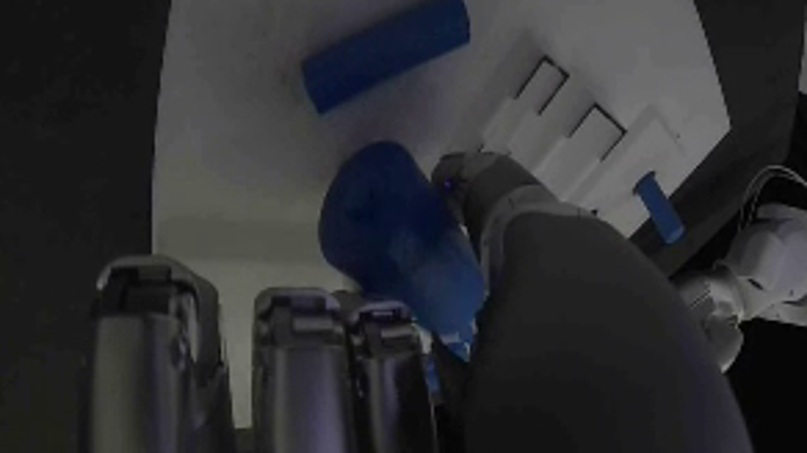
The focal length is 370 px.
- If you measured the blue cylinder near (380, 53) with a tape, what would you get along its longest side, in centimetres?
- 5 centimeters
